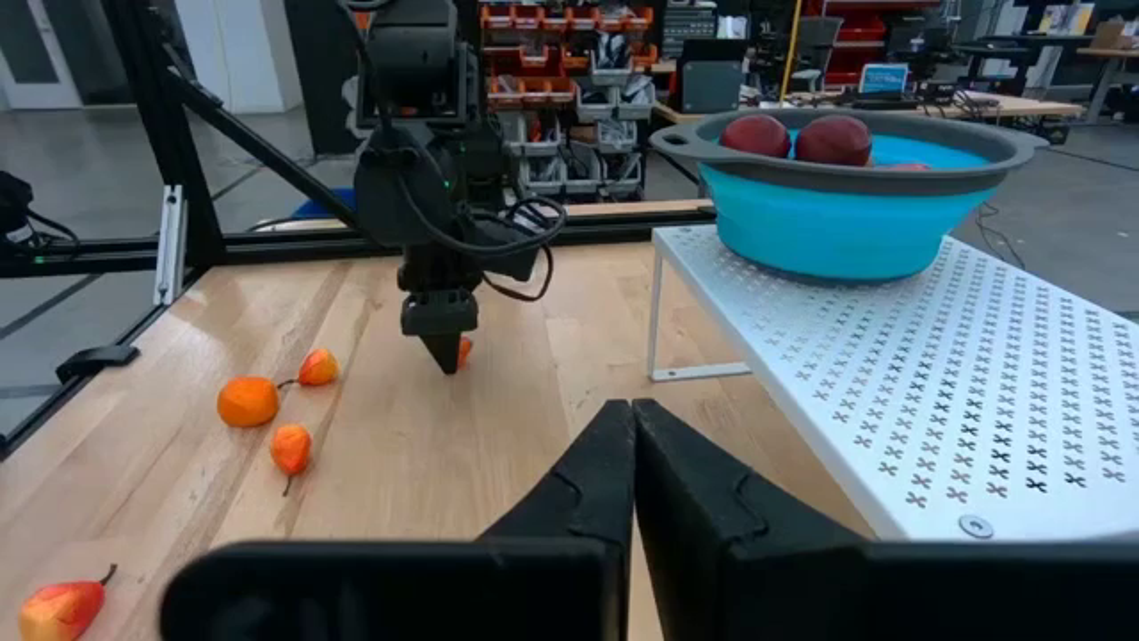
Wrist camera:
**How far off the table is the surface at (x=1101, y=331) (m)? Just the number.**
0.140

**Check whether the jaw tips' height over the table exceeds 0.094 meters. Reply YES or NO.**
YES

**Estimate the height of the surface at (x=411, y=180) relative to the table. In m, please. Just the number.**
0.196

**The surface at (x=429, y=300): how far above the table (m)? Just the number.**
0.094

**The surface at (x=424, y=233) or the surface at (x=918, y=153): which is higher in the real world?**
surface at (x=918, y=153)

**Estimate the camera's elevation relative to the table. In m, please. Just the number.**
0.297

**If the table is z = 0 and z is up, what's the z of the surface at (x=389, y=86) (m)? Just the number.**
0.244

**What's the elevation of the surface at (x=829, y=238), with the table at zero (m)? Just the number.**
0.177

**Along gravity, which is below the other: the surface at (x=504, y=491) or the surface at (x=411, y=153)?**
surface at (x=504, y=491)

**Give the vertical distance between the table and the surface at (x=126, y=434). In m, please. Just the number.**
0.000

